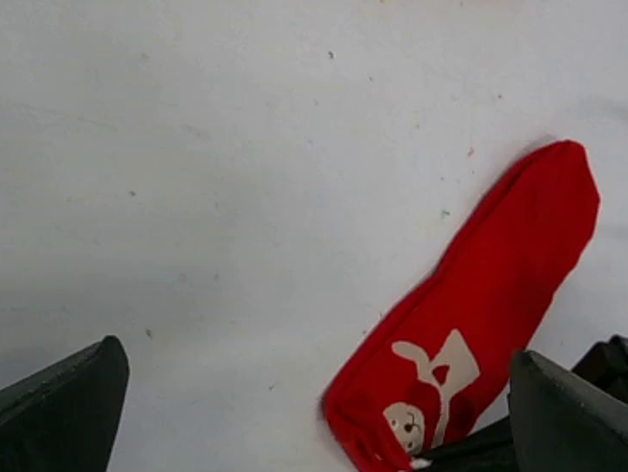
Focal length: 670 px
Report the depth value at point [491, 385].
about 35.6 centimeters

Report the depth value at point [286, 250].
about 28.2 centimeters

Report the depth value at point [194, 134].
about 25.4 centimeters

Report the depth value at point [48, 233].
about 22.2 centimeters

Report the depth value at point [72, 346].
about 22.7 centimeters

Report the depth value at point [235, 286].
about 26.7 centimeters

